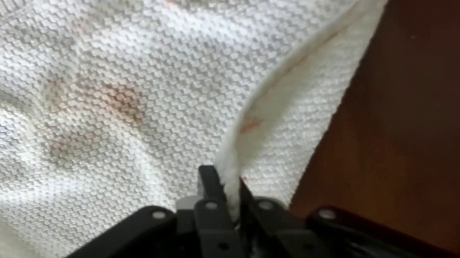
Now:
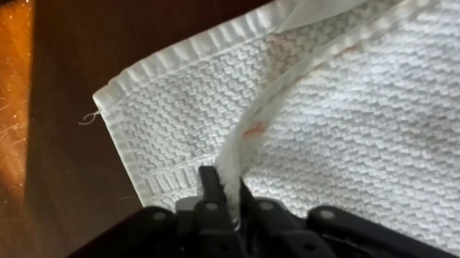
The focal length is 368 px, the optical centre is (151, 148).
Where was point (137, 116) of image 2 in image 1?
out of view
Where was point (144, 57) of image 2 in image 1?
out of view
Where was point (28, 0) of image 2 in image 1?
out of view
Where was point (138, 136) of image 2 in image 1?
out of view
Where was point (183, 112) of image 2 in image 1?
out of view
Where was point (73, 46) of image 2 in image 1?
out of view
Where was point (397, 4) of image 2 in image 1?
out of view
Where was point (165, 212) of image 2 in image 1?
on the gripper
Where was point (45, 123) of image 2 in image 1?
out of view
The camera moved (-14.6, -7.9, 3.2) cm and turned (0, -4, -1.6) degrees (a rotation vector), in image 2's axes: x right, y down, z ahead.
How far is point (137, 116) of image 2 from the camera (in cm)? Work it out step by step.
Match in image 1: out of view, so can't triangulate
Depth by eye ≈ 20.0 cm
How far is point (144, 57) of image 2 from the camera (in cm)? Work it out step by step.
Match in image 1: out of view, so can't triangulate
Depth by eye ≈ 19.0 cm
